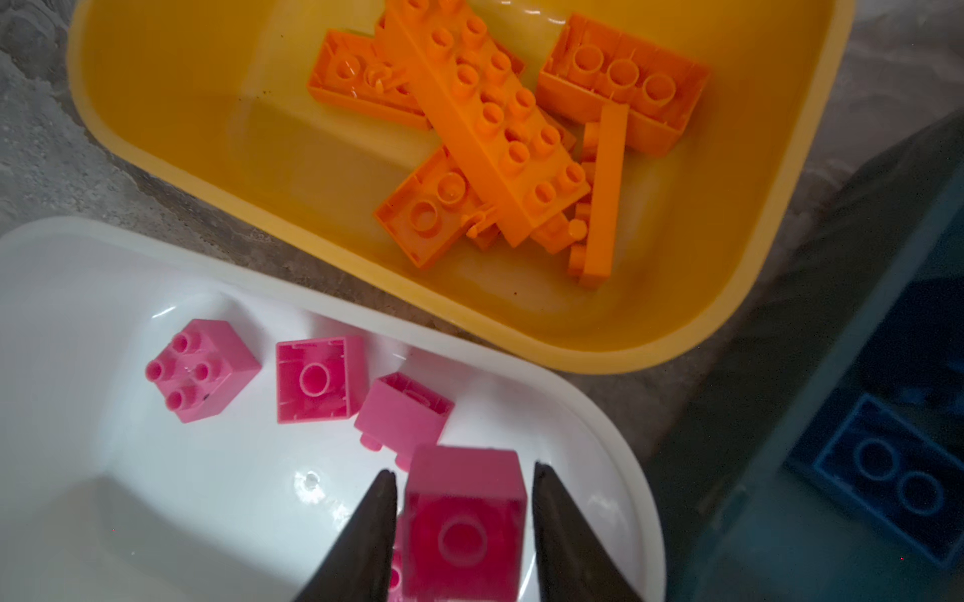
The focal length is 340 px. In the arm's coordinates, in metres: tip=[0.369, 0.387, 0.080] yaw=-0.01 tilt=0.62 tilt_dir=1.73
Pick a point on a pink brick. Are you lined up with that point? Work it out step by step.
Pink brick: at (465, 515)
Where the gripper would land if lowered vertically: (454, 488)
Offset right in the image ≈ 0.005 m
Offset up in the image ≈ 0.001 m
Image right, in the arm's axes = (cos(yaw), sin(yaw)) = (cos(-0.01), sin(-0.01)) = (1.000, -0.010)
Image up, in the arm's axes = (-sin(yaw), cos(yaw)) = (0.010, 1.000)
Move = offset right · image right + offset up · image up = 0.005 · (1.000, -0.010) + 0.001 · (0.010, 1.000) = (0.005, 0.001) m
Goal = tip + move = (0.369, 0.387) + (0.005, 0.001) = (0.374, 0.388) m
Distance to move = √(0.005² + 0.001²) = 0.005 m
Lined up (within 0.02 m)? 0.005 < 0.02, so yes
